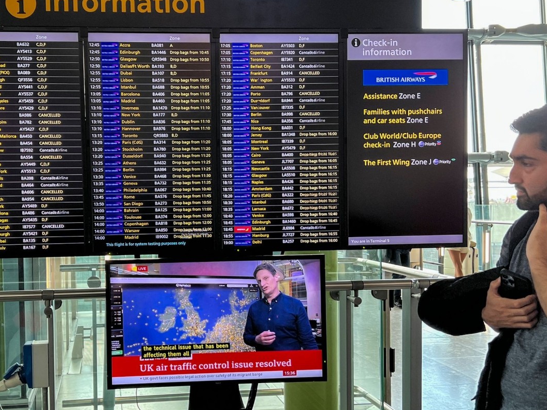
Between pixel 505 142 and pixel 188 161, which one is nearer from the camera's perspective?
pixel 188 161

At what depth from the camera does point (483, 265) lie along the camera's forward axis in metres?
6.98

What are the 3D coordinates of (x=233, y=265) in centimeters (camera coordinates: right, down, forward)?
(-13, 20, 189)

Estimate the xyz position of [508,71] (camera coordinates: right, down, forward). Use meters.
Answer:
(3.67, -2.10, 9.01)

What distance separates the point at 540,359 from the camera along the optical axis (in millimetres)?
1543

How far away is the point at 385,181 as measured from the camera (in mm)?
2075

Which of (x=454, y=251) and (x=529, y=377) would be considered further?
(x=454, y=251)

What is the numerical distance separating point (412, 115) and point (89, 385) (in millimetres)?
1891

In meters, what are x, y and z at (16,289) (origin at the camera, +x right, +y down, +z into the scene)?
(-0.85, 0.28, 1.89)

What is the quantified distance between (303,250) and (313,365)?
40 centimetres

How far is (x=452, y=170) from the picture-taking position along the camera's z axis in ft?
6.90

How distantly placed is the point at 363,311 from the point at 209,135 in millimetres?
899

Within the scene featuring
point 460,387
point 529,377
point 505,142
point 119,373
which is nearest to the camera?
point 529,377

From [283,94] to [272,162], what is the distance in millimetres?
244

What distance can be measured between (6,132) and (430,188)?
4.90ft

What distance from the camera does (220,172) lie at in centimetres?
202

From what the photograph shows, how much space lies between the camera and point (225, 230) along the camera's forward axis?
6.63 ft

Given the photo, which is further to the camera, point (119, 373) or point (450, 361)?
point (450, 361)

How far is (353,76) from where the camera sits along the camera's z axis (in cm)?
206

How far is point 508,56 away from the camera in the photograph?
904cm

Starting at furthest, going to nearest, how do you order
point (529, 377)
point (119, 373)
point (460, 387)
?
1. point (460, 387)
2. point (119, 373)
3. point (529, 377)

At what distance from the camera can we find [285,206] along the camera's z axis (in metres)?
2.04

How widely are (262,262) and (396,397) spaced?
1.16 m
